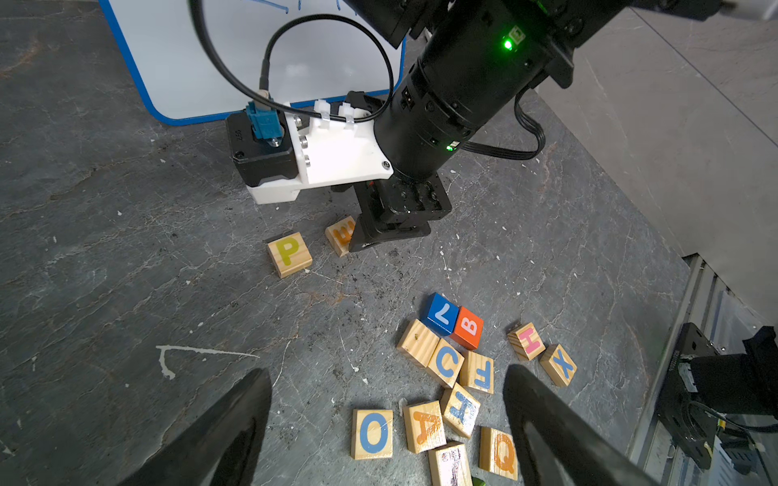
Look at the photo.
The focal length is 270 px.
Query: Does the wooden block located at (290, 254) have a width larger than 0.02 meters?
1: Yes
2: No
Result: 1
